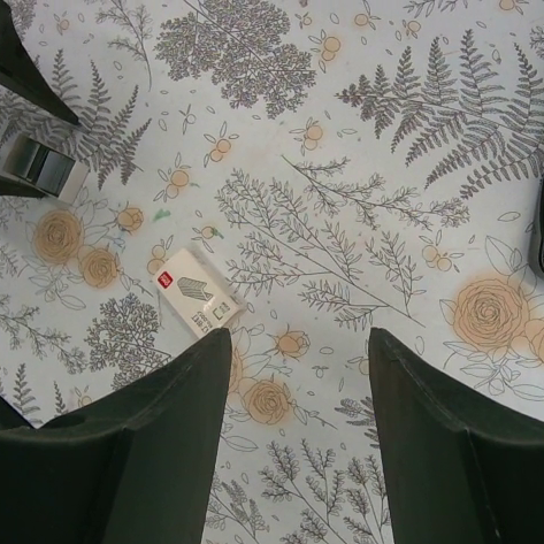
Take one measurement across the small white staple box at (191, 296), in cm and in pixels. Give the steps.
True span ~ 3.4 cm
Opposite edges: (175, 310), (218, 275)
Span in pixels = sqrt((218 - 175)**2 + (310 - 275)**2) = 55 px
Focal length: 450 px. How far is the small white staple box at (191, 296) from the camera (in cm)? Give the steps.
Distance = focal length * true span / span in pixels = 450 * 3.4 / 55 = 27.8 cm
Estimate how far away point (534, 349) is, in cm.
25.2
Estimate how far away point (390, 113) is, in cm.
28.0
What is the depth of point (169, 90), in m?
0.310
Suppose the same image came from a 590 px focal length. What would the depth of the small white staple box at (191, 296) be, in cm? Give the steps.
Distance = focal length * true span / span in pixels = 590 * 3.4 / 55 = 36.5 cm
